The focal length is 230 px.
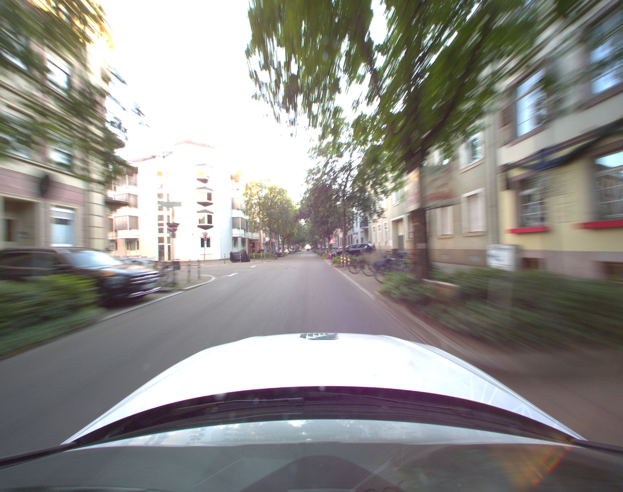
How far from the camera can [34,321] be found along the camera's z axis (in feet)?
13.9

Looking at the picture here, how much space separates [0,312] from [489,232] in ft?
49.7

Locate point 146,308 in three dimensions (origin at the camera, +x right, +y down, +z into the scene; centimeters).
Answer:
(-470, 173, 644)

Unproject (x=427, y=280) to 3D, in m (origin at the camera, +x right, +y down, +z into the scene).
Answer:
(2.33, 0.74, 4.85)

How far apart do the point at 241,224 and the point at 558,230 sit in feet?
111

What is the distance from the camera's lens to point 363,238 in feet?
117

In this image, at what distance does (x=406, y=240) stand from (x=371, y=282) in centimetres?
1234

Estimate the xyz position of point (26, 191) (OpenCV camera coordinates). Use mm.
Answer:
(-11721, -2126, 9435)

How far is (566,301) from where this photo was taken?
3.45 metres

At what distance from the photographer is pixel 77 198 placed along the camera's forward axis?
37.7 ft

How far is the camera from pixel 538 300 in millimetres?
3702

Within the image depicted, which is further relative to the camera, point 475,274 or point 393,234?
point 393,234

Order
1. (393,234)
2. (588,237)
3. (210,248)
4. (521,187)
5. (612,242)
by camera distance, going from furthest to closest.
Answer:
(210,248) → (393,234) → (521,187) → (588,237) → (612,242)

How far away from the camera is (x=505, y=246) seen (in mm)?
9618

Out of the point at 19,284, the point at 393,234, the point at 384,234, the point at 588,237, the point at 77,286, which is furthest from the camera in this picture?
the point at 384,234

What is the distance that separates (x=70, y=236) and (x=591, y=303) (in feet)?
58.3

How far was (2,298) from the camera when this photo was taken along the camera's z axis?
430 centimetres

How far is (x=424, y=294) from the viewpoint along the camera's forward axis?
4.88 metres

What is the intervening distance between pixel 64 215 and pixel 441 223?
801 inches

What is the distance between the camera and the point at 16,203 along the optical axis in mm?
9592

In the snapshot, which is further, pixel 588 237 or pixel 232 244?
pixel 232 244

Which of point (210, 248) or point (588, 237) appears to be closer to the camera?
point (588, 237)

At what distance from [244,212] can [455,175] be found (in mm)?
37839
